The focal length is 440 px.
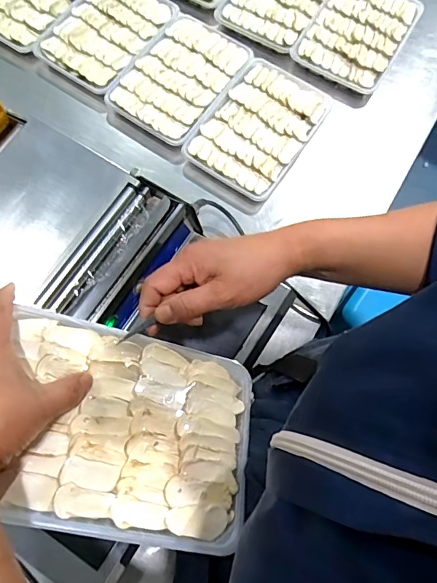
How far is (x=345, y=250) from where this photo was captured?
37.7cm

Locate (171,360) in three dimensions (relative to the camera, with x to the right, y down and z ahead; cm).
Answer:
(-4.2, 6.1, 38.6)

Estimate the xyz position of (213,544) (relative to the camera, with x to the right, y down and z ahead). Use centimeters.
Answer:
(-0.4, 19.1, 32.9)

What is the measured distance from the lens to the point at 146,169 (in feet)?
2.406

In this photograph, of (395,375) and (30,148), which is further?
(30,148)

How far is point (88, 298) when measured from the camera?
0.552 m

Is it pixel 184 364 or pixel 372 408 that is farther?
pixel 184 364

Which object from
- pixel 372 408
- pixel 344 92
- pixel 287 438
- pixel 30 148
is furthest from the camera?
pixel 344 92

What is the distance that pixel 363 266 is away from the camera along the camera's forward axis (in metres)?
0.385

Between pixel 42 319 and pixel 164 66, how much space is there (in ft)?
1.864

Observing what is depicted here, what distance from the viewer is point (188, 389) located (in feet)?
1.238

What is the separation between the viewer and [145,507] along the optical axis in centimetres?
32.3

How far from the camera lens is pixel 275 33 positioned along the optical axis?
0.795 metres

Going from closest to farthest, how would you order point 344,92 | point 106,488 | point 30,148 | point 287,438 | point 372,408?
1. point 372,408
2. point 287,438
3. point 106,488
4. point 30,148
5. point 344,92

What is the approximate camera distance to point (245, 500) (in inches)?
13.58

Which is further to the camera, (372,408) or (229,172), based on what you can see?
(229,172)

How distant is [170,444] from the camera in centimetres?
35.2

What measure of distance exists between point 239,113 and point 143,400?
0.542 metres

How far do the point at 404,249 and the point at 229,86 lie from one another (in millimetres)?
505

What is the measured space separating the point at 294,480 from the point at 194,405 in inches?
6.90

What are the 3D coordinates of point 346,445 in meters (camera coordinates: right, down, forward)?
(0.057, 0.069, 0.202)

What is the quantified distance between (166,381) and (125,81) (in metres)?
0.578

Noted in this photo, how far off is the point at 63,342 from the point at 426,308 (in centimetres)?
26.5
